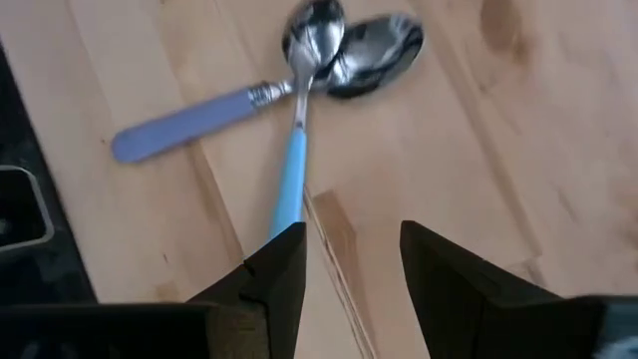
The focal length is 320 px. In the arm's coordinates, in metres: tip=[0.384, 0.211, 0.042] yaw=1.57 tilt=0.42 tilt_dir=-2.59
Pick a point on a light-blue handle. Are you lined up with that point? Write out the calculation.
Light-blue handle: at (289, 209)
Going straight down, the gripper lands at: (369, 219)
Offset right in the image ≈ -0.036 m
Offset up in the image ≈ 0.004 m
Image right, in the arm's axes = (cos(yaw), sin(yaw)) = (cos(1.57), sin(1.57)) = (0.001, 1.000)
Image up, in the arm's axes = (-sin(yaw), cos(yaw)) = (-1.000, 0.001)
Move = offset right × image right + offset up × image up = -0.036 × (0.001, 1.000) + 0.004 × (-1.000, 0.001) = (-0.004, -0.036) m
Target = tip + move = (0.384, 0.211) + (-0.004, -0.036) = (0.380, 0.175) m
Distance to move = √((-0.004)² + (-0.036)²) = 0.036 m
Lined up (within 0.02 m)? 0.036 ≥ 0.02, so no
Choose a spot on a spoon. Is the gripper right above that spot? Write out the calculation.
Spoon: at (362, 69)
Going straight down, the gripper lands at: (369, 219)
Offset right in the image ≈ -0.002 m
Offset up in the image ≈ 0.068 m
Image right, in the arm's axes = (cos(yaw), sin(yaw)) = (cos(1.57), sin(1.57)) = (0.001, 1.000)
Image up, in the arm's axes = (-sin(yaw), cos(yaw)) = (-1.000, 0.001)
Move = offset right × image right + offset up × image up = -0.002 × (0.001, 1.000) + 0.068 × (-1.000, 0.001) = (-0.068, -0.002) m
Target = tip + move = (0.384, 0.211) + (-0.068, -0.002) = (0.316, 0.209) m
Distance to move = √((-0.068)² + (-0.002)²) = 0.068 m
Lined up (within 0.02 m)? 0.068 ≥ 0.02, so no
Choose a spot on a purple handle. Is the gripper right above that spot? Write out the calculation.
Purple handle: at (145, 140)
Going straight down, the gripper lands at: (369, 219)
Offset right in the image ≈ -0.114 m
Offset up in the image ≈ 0.038 m
Image right, in the arm's axes = (cos(yaw), sin(yaw)) = (cos(1.57), sin(1.57)) = (0.001, 1.000)
Image up, in the arm's axes = (-sin(yaw), cos(yaw)) = (-1.000, 0.001)
Move = offset right × image right + offset up × image up = -0.114 × (0.001, 1.000) + 0.038 × (-1.000, 0.001) = (-0.038, -0.114) m
Target = tip + move = (0.384, 0.211) + (-0.038, -0.114) = (0.346, 0.097) m
Distance to move = √((-0.038)² + (-0.114)²) = 0.120 m
Lined up (within 0.02 m)? 0.120 ≥ 0.02, so no
